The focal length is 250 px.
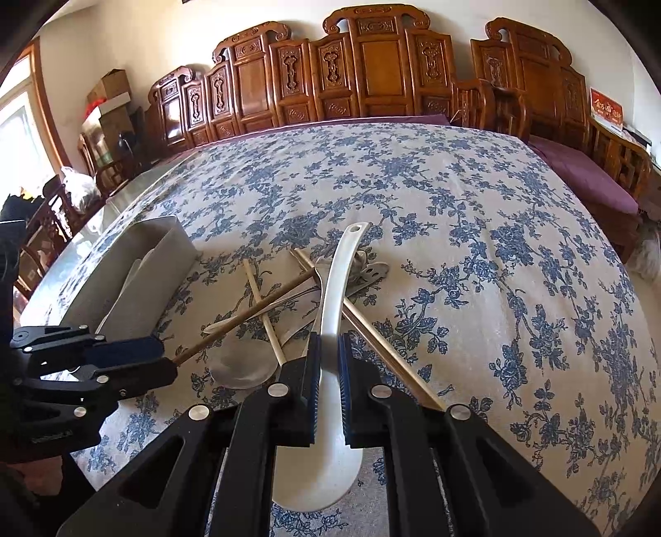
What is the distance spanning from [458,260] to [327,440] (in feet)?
0.59

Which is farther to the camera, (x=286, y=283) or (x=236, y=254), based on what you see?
(x=236, y=254)

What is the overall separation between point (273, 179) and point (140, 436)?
38.5 centimetres

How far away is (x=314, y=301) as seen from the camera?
0.20 metres

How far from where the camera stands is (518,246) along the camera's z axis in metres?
0.20

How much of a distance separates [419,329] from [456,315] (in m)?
0.03

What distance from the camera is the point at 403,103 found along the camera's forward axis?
941mm

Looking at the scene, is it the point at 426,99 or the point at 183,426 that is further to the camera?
the point at 426,99

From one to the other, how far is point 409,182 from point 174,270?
11.81 inches

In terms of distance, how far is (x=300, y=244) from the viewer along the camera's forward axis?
252mm

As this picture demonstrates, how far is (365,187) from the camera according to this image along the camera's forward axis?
0.31 metres

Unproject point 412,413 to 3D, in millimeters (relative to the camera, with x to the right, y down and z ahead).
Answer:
(25, 41, 67)

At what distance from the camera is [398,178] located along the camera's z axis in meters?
0.32

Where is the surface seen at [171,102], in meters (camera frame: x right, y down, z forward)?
(-1.095, -1.227, 1.193)

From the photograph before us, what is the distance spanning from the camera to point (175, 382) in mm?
165

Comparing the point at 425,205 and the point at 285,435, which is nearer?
the point at 285,435

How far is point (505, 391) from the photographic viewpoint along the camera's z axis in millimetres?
123
